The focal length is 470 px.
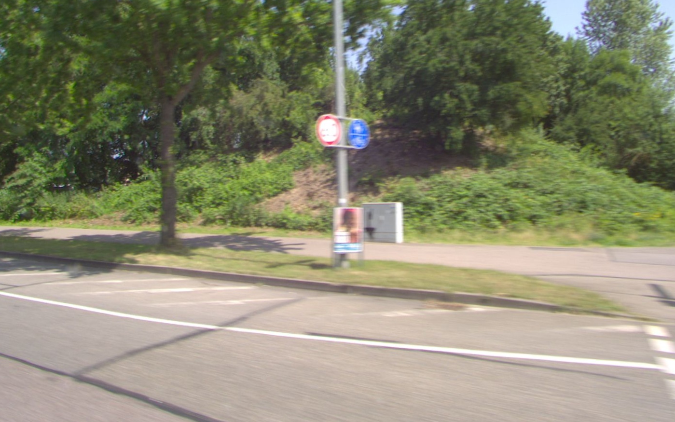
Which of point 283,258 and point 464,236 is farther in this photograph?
point 464,236

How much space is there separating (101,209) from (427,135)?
1630cm

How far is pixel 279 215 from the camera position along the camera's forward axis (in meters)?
18.2

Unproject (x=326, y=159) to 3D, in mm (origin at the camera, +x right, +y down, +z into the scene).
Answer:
(-548, -2361, 22389)

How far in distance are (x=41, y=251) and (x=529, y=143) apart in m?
19.4

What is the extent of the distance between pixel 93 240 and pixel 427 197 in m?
11.9

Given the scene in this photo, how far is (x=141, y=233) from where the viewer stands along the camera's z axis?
58.7 ft

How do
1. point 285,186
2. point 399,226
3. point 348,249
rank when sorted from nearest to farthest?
point 348,249 < point 399,226 < point 285,186

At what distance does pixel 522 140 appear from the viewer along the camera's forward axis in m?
21.5

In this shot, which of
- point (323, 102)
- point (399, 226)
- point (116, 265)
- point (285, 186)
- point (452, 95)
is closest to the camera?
point (116, 265)

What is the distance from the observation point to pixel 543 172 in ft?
64.7

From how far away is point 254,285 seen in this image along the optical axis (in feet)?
28.3

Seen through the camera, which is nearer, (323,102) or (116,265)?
(116,265)

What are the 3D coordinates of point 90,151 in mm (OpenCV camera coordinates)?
(-15220, -3517, 28346)

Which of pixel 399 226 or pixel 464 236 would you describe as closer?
pixel 399 226

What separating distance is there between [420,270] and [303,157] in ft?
46.5

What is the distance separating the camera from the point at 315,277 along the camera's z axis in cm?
873

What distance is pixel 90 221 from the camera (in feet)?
74.0

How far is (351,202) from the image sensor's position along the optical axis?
1927 centimetres

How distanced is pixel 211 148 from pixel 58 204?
8.69m

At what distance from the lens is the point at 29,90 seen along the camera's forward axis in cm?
1414

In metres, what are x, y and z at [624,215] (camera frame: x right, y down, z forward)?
(9.70, 0.14, 16.64)

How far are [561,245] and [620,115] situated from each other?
2206 cm
